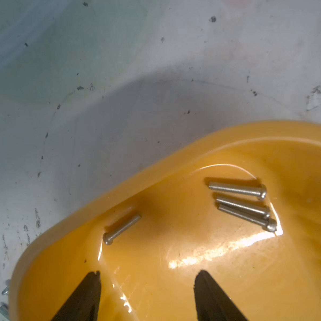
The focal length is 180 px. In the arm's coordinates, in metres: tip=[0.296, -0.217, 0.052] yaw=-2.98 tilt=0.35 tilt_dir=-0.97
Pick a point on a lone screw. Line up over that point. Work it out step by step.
Lone screw: pixel (121, 229)
Going straight down, the gripper lands at: (155, 236)
Error right in the image ≈ -0.025 m
Error up in the image ≈ 0.004 m
Image right, in the arm's axes = (cos(yaw), sin(yaw)) = (cos(-2.98), sin(-2.98)) = (-0.987, -0.161)
Image up, in the arm's axes = (-sin(yaw), cos(yaw)) = (0.161, -0.987)
Move = error right × image right + error up × image up = -0.025 × (-0.987, -0.161) + 0.004 × (0.161, -0.987) = (0.025, 0.000) m
New position = tip + move = (0.296, -0.217) + (0.025, 0.000) = (0.321, -0.217) m
Length of the move = √(0.025² + 0.000²) = 0.025 m
Lined up before the move (within 0.02 m)? 0.025 ≥ 0.02, so no
